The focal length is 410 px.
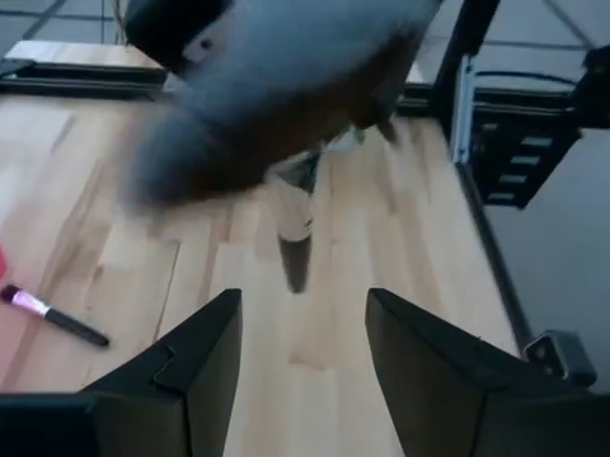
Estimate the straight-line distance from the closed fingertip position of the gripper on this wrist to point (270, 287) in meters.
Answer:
0.343

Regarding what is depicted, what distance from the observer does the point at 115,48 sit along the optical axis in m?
0.738

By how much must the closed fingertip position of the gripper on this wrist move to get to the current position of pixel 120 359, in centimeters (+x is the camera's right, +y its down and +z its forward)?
(-17.8, 10.6, 26.7)

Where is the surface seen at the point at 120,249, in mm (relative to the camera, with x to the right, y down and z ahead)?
(-215, 24, 460)

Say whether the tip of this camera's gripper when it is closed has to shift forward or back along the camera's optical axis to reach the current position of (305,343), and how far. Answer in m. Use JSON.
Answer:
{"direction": "forward", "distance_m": 0.300}

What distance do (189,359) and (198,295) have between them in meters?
0.382

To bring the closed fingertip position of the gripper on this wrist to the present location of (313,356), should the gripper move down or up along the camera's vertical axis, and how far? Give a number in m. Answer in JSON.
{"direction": "down", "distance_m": 0.105}

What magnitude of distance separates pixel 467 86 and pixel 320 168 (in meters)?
0.250

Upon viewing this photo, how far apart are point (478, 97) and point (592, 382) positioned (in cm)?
48.3

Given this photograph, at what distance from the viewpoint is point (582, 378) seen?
36.3 cm

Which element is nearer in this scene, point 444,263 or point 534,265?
point 444,263

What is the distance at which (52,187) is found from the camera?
1.679ft

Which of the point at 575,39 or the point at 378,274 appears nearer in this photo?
the point at 378,274

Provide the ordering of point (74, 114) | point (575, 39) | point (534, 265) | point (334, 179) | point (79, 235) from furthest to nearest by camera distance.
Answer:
1. point (575, 39)
2. point (534, 265)
3. point (74, 114)
4. point (334, 179)
5. point (79, 235)

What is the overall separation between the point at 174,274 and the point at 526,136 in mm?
610

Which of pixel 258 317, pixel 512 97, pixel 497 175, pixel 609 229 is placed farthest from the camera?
pixel 609 229

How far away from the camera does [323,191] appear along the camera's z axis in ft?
1.824

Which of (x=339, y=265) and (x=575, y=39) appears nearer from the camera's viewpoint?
(x=339, y=265)

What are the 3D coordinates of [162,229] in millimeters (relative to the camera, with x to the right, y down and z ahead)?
(-174, 1, 486)

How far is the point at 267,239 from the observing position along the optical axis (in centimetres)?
49.2

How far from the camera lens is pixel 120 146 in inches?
22.69

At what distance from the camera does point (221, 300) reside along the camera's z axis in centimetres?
9.5

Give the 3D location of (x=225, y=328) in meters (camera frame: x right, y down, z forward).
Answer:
(-0.016, 0.019, 0.079)

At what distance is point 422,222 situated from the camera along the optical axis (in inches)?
21.06

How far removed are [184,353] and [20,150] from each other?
0.634m

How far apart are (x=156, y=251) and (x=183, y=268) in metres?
0.040

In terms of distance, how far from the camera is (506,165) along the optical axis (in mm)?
754
